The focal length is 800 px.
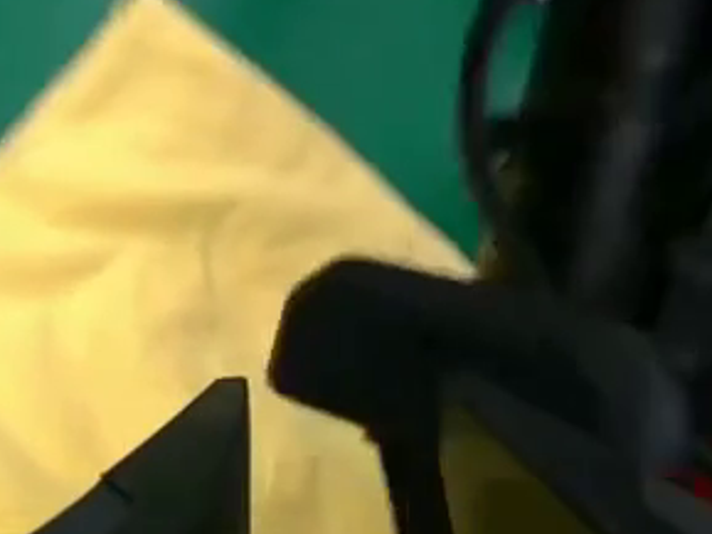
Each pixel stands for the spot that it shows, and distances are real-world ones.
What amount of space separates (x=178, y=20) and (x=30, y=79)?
7.1cm

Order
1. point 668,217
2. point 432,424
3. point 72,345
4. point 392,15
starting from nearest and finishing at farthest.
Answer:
1. point 432,424
2. point 668,217
3. point 72,345
4. point 392,15

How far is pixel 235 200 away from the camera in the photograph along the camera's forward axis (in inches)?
11.98

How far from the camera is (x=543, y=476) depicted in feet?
0.253

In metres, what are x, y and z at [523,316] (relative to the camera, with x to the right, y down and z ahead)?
(0.027, 0.008, 0.134)

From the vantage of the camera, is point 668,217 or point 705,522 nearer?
point 705,522

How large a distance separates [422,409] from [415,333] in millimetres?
13

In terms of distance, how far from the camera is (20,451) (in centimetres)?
22.7

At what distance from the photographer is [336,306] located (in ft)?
0.466

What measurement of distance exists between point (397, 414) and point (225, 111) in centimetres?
21.0

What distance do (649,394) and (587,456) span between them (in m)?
0.049

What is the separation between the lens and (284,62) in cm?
37.1

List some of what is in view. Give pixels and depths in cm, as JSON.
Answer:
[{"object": "yellow garment", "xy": [65, 390], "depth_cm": 24.3}]

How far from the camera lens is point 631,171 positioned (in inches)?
7.03

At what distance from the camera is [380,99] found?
1.323ft

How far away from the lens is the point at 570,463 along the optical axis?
0.261 ft

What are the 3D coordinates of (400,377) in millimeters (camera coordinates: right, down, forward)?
(7, 19, 138)

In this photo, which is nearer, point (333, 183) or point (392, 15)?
point (333, 183)
